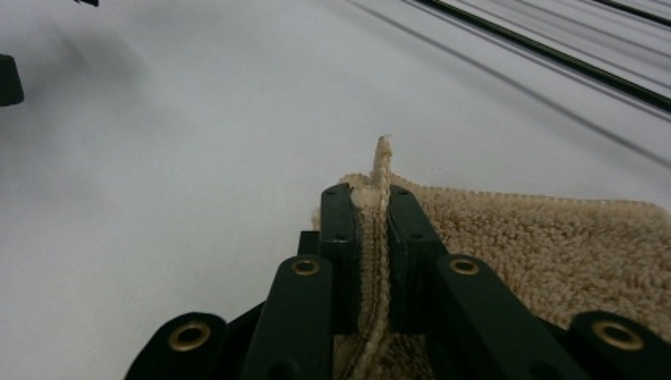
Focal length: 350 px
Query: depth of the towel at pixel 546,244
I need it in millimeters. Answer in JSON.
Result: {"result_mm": 98}
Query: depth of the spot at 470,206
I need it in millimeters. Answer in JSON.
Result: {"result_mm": 114}
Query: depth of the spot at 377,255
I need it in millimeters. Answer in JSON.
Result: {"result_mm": 89}
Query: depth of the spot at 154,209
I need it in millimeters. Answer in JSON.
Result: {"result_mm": 156}
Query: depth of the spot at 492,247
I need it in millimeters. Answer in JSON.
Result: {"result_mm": 103}
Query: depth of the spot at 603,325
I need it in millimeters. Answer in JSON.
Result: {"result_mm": 54}
